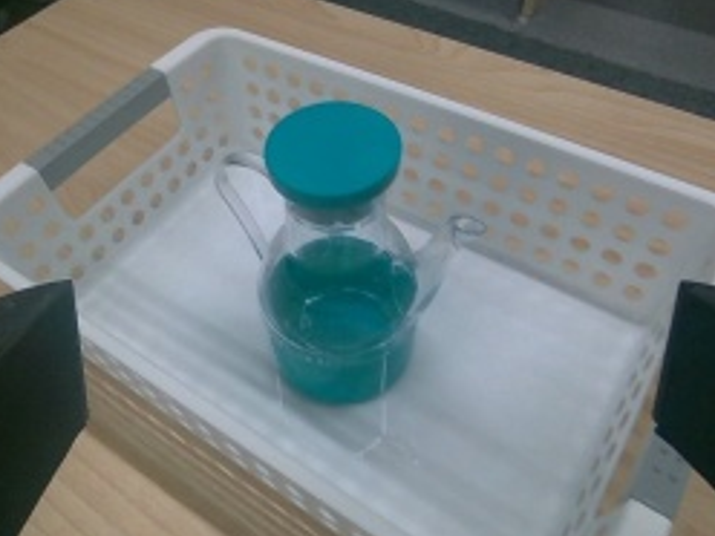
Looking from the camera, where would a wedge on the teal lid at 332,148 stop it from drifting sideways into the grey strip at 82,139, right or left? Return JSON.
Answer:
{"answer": "left"}
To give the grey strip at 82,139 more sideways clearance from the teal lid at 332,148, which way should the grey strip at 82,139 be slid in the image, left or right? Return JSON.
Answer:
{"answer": "left"}
